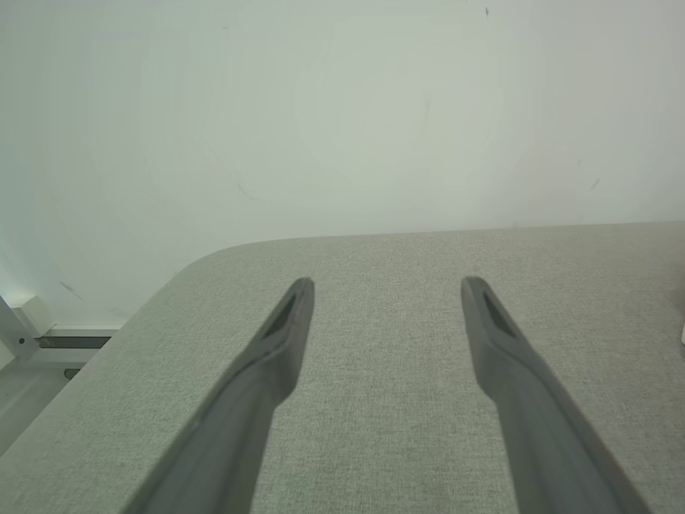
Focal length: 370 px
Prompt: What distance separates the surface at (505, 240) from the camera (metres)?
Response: 0.399 metres from the camera.

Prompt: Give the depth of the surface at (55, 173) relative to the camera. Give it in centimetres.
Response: Estimated at 70.7 centimetres.

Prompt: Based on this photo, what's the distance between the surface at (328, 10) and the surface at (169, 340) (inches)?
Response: 18.4 inches

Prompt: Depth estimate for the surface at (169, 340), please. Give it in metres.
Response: I'd estimate 0.354 metres.

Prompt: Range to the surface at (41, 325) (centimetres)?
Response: Maybe 86.9 centimetres.

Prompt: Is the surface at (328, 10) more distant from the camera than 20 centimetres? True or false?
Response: True.

